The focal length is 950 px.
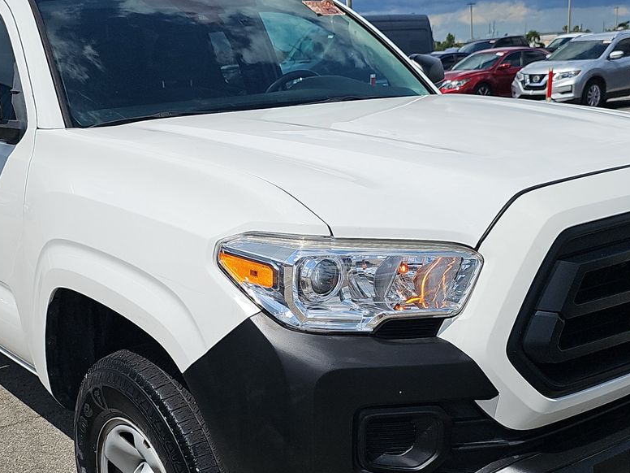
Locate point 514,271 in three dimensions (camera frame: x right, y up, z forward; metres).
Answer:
(0.46, -0.08, 2.19)

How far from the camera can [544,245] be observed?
2.23 metres

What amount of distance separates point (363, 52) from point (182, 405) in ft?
7.49

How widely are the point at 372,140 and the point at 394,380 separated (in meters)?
0.92

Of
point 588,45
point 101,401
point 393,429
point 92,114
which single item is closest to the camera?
point 393,429

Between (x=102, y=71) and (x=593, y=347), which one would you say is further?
(x=102, y=71)

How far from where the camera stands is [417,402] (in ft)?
7.07

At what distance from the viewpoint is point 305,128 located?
3036 millimetres

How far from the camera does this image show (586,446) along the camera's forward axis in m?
2.33

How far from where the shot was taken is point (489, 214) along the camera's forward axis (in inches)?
89.4

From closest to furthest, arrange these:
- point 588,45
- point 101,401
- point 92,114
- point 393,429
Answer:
point 393,429
point 101,401
point 92,114
point 588,45

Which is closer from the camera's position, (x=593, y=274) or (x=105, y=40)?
(x=593, y=274)

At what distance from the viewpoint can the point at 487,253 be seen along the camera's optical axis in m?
2.22

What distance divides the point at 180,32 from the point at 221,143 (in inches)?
40.7

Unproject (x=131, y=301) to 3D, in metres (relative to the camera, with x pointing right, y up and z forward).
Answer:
(-0.49, -0.17, 2.54)

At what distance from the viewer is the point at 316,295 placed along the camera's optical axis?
2191mm

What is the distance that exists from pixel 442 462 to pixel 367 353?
0.33 meters

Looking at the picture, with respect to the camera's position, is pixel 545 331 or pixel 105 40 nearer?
pixel 545 331

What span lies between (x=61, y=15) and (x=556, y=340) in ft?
7.35

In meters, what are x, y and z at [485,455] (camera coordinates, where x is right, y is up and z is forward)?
(0.41, -0.52, 2.25)

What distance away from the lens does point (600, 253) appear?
2.34 meters

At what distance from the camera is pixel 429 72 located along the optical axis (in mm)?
4884

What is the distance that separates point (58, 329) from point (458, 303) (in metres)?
1.50
